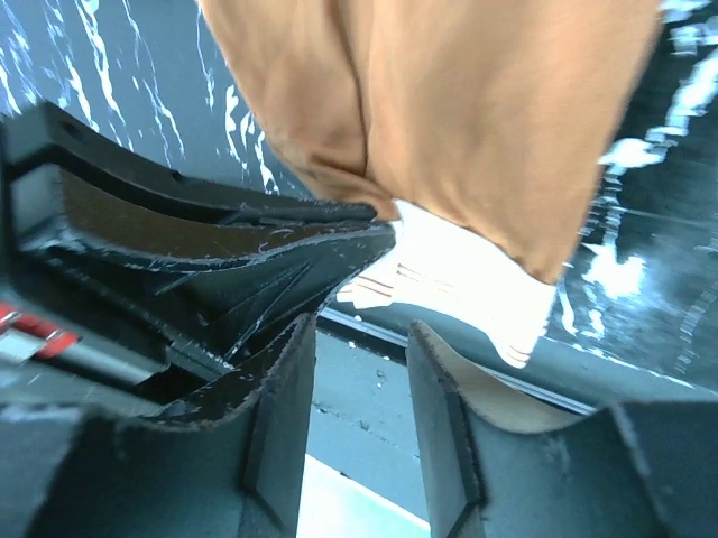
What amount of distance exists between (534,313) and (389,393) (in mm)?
110

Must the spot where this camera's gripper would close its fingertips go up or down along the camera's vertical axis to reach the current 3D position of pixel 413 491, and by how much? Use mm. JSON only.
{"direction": "down", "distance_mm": 116}

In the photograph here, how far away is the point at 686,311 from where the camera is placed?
0.490 feet

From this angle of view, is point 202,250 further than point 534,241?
No

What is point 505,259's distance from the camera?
0.545 ft

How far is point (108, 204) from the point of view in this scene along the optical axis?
0.103m

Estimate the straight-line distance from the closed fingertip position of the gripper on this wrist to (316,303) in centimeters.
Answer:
3.0

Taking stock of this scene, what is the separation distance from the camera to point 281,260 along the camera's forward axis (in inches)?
5.87

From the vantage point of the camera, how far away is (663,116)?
0.130 m

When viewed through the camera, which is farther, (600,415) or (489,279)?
(489,279)

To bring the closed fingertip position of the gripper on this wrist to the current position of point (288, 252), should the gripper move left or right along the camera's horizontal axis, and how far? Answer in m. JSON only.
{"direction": "left", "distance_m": 0.023}

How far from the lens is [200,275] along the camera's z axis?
13.5 cm

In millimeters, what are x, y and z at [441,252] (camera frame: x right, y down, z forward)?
(32, -9, 178)

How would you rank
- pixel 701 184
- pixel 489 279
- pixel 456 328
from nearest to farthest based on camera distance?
pixel 701 184, pixel 489 279, pixel 456 328

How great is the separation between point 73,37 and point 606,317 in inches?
12.93

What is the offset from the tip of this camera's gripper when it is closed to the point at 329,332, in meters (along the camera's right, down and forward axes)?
(-0.018, 0.015, 0.107)

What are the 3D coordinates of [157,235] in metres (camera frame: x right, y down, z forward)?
(-0.052, -0.010, 0.110)

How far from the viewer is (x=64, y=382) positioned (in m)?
0.104

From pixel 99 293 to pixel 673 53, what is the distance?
0.542 feet

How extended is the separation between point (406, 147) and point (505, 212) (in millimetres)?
44

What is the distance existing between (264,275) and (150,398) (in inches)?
2.01

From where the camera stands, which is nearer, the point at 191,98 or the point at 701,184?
the point at 701,184

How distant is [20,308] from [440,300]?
0.470 feet

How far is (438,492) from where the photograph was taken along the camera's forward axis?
9.0 centimetres

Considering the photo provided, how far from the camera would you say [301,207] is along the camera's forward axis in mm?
157

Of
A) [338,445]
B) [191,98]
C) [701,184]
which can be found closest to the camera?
[701,184]

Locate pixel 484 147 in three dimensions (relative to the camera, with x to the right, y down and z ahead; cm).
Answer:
(4.1, -4.3, 15.0)
